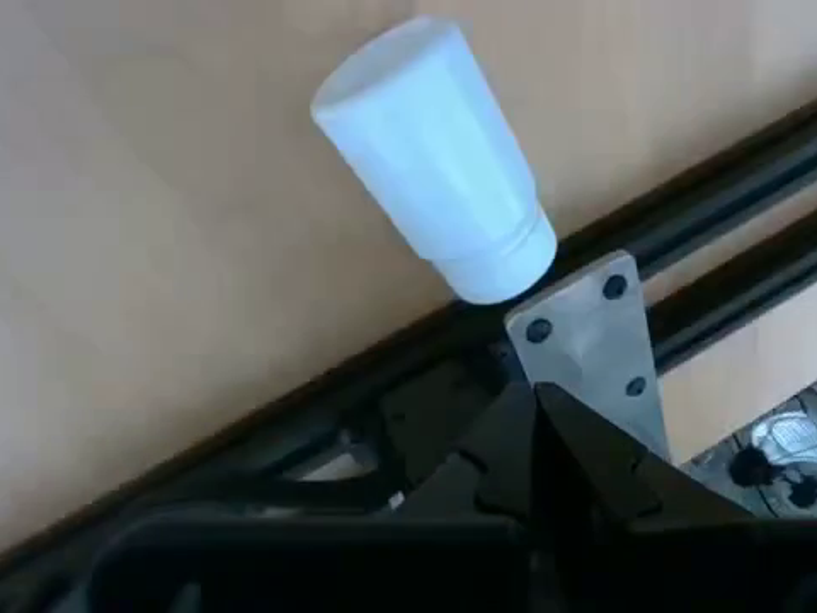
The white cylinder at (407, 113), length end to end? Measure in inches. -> approx. 3.1 inches
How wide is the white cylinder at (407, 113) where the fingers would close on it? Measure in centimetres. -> approx. 3.8 centimetres
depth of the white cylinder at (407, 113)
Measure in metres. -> approx. 0.124 metres
